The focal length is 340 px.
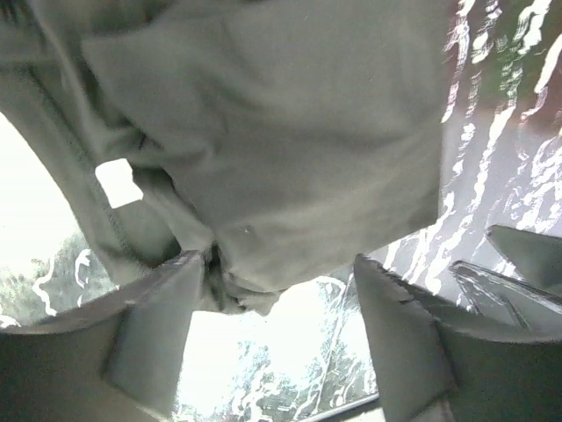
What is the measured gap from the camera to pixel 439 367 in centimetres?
7.3

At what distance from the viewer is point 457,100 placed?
0.912 feet

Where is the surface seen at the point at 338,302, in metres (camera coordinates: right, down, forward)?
(0.056, 0.088, 0.340)

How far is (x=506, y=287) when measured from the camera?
0.723ft

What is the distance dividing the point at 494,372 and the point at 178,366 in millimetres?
100

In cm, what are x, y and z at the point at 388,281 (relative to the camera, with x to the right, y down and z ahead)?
(3.4, 2.1, 10.9)

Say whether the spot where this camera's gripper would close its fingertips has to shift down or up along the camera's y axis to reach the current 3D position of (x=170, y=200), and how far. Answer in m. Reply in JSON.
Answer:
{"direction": "up", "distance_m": 0.027}

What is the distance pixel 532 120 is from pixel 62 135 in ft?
1.278

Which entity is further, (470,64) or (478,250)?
(478,250)

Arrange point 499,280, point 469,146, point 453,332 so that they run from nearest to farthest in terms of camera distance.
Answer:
point 453,332
point 499,280
point 469,146

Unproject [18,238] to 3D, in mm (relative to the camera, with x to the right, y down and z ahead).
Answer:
(-155, 14, 199)

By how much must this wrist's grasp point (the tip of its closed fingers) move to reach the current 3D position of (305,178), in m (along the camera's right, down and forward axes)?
(0.016, -0.040, 0.056)

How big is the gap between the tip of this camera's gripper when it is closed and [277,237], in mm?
68

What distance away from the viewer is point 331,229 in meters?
0.238

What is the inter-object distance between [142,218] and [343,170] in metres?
0.133

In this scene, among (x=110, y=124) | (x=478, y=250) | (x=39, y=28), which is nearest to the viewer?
(x=39, y=28)

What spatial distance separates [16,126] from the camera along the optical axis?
0.174m

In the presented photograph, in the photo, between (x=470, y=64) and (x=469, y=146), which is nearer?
(x=470, y=64)

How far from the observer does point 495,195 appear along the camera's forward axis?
1.171 feet

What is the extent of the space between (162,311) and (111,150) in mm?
132

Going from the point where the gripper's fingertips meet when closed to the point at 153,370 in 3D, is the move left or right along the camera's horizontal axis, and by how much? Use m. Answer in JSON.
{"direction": "left", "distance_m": 0.034}

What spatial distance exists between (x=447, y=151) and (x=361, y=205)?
11.9cm

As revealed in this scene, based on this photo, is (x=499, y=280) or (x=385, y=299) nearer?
(x=385, y=299)

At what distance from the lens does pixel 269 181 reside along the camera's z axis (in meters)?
0.203

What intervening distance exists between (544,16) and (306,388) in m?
0.417

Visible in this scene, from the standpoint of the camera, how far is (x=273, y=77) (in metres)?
0.198

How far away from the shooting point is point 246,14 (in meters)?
0.181
